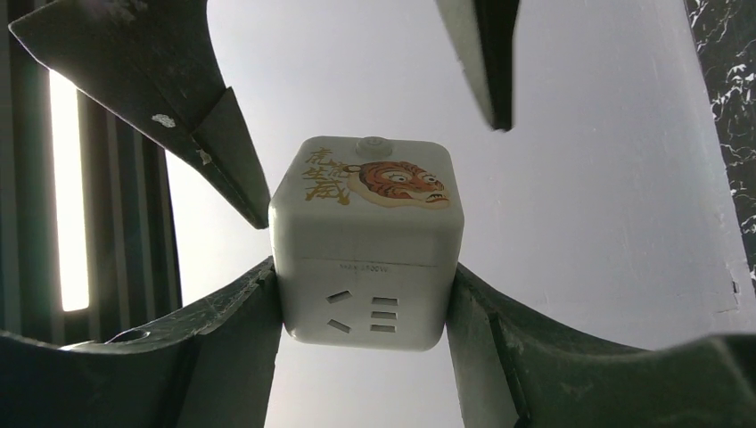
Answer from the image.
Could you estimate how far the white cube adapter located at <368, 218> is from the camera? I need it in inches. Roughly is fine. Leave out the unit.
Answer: 4
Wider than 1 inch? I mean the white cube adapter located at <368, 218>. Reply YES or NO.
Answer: YES.
